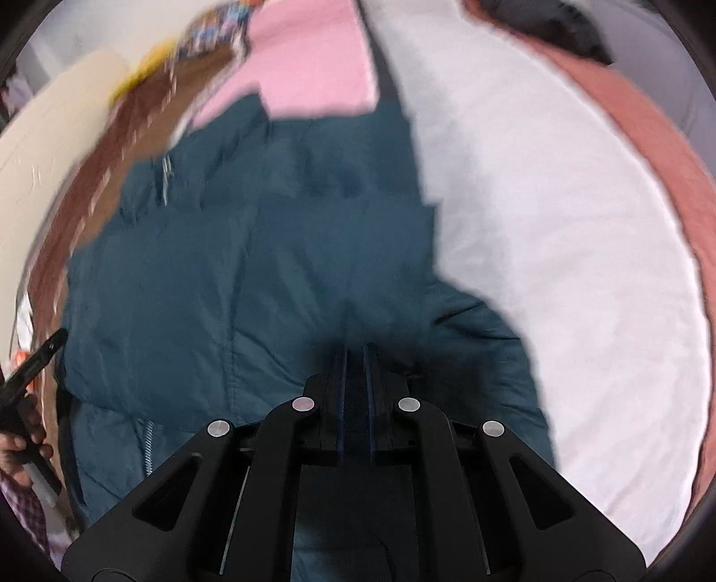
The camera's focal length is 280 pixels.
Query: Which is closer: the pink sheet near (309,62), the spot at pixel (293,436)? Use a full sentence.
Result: Of the pink sheet near (309,62) and the spot at pixel (293,436), nearest the camera position is the spot at pixel (293,436).
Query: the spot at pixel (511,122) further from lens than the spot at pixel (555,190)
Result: Yes
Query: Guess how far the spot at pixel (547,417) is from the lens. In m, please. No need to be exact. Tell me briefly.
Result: The spot at pixel (547,417) sits 0.12 metres from the camera.
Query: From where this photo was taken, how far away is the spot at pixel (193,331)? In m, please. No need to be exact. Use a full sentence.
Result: The camera depth at the spot at pixel (193,331) is 0.15 metres.
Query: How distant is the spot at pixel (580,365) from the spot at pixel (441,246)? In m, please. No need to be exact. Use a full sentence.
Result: From the spot at pixel (441,246) to the spot at pixel (580,365) it is 0.12 metres.
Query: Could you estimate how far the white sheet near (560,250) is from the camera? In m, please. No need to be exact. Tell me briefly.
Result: The depth of the white sheet near (560,250) is 0.15 metres.
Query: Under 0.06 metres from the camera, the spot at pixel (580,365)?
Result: No
